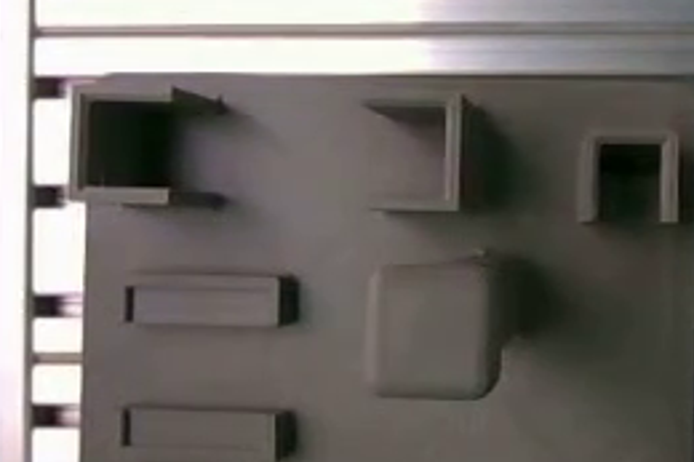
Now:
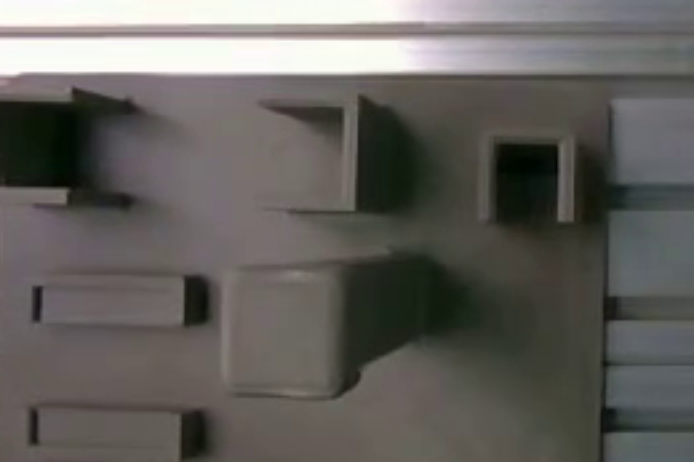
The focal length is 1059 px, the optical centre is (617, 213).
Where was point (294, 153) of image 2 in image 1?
[390, 154]
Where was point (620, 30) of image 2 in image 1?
out of view
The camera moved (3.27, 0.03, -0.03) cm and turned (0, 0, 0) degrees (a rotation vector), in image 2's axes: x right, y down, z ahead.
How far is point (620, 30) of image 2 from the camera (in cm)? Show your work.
In image 1: out of view, so can't triangulate
Depth by eye ≈ 38.0 cm
